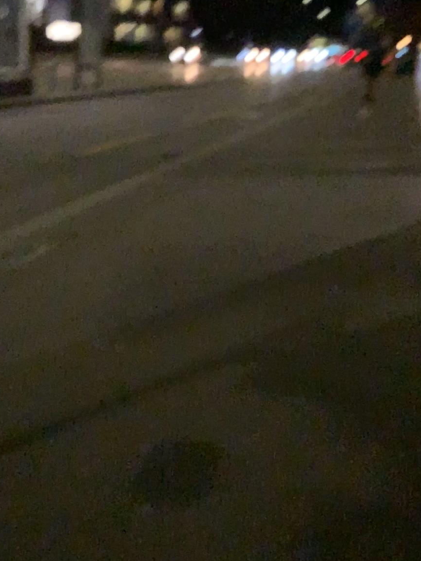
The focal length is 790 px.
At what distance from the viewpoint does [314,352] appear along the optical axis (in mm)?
3644

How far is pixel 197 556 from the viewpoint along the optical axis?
2200 mm

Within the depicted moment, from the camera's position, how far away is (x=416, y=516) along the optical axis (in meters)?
2.40

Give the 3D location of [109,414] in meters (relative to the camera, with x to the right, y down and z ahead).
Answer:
(-0.37, 0.49, 2.97)

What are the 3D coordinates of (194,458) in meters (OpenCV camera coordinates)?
(-0.05, 0.59, 2.69)

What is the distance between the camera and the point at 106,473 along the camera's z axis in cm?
258

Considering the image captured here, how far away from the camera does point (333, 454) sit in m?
2.75

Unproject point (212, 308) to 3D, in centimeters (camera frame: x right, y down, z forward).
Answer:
(1, 15, 418)

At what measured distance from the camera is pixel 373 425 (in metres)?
2.97

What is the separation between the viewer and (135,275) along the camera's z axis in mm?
4711

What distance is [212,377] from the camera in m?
3.33

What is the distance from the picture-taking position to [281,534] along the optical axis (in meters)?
2.31
